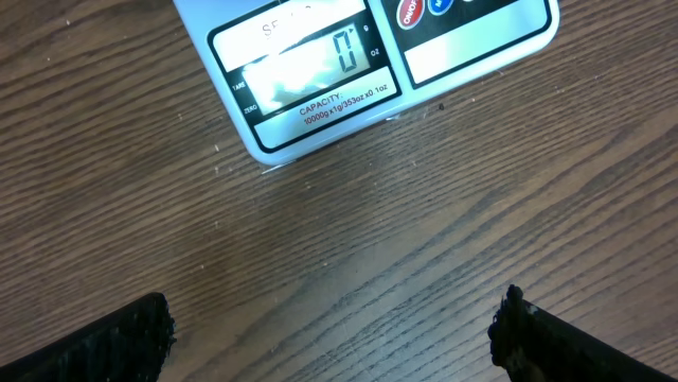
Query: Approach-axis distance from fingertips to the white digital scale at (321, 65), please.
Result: 3.4 inches
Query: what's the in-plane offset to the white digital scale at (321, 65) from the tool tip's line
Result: left 0.3 inches and up 2.2 inches
